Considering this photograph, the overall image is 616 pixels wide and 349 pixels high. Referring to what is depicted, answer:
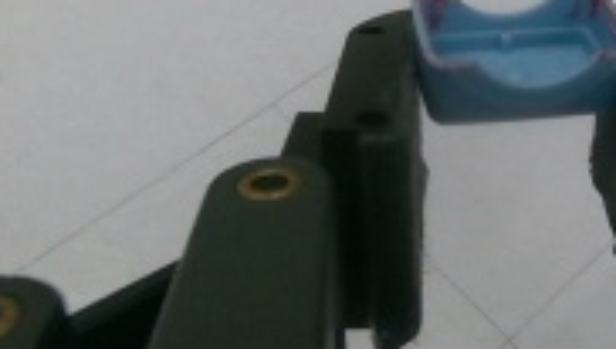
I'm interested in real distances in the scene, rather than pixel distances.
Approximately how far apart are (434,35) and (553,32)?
1.9 cm

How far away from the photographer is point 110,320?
79mm

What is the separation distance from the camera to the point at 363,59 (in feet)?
0.33

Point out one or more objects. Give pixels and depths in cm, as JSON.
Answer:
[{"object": "small blue cap", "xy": [522, 55], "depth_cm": 10.7}]

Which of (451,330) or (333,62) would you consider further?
(333,62)

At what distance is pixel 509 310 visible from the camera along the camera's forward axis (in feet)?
0.53

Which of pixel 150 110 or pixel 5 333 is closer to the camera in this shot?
pixel 5 333

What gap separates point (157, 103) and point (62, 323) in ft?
0.49

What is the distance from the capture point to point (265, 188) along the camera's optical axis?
8.2 cm

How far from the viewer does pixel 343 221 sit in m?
0.09

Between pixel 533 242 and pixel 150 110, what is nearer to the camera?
pixel 533 242

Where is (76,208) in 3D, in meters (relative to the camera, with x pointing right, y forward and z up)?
(-0.056, 0.200, -0.008)

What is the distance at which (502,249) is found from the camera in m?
0.17

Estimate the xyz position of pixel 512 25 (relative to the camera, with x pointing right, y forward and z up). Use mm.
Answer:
(32, 110, 23)

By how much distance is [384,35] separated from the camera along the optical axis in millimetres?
107

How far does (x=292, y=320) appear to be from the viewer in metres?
0.06

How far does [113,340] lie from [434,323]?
0.10 m
